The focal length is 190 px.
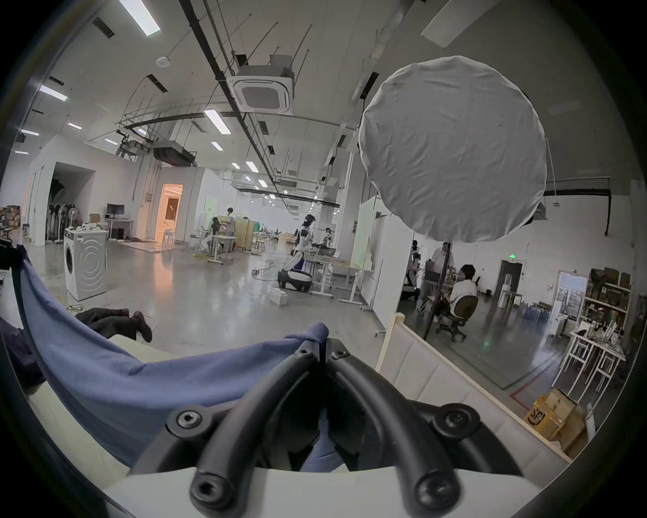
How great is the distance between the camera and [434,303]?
1070 mm

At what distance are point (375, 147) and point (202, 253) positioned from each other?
19.726 feet

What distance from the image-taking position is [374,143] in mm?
714

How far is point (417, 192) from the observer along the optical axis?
75.2 cm

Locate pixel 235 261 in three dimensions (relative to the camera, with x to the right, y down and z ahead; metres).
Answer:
(-2.631, 0.079, 5.312)

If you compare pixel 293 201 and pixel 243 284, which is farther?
pixel 293 201

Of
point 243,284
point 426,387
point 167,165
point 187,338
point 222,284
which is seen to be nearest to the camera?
point 426,387

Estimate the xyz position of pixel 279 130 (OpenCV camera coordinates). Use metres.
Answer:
(-1.582, -4.592, 5.738)

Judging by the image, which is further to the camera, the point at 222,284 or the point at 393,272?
the point at 222,284

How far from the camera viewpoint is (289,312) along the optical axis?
2785 millimetres

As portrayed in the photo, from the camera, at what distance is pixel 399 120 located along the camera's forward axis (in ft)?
1.927

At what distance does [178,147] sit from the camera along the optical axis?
4.439 m

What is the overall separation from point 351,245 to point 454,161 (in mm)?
5173

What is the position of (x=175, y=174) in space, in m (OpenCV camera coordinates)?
(-5.579, -3.202, 5.323)

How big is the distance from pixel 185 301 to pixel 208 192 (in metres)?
5.528

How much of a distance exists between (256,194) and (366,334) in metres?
6.472

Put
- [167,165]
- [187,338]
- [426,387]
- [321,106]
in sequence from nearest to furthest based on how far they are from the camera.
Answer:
[426,387], [187,338], [321,106], [167,165]

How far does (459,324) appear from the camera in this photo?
7.933ft

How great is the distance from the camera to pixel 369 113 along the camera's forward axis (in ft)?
2.068

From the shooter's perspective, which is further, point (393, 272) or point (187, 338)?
point (393, 272)

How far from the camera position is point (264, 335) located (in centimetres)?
199.9

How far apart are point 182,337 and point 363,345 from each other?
2.043m

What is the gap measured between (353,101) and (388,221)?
2.840 metres
